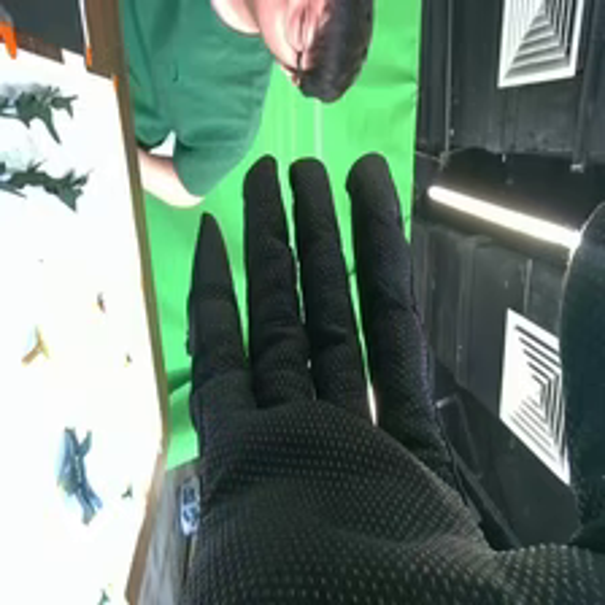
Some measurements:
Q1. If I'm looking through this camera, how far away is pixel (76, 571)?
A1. 0.24 m

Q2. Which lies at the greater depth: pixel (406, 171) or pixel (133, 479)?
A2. pixel (406, 171)

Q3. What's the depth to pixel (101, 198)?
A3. 0.32 m

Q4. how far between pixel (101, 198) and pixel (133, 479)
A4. 0.18 m

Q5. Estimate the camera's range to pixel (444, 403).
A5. 2.17 m

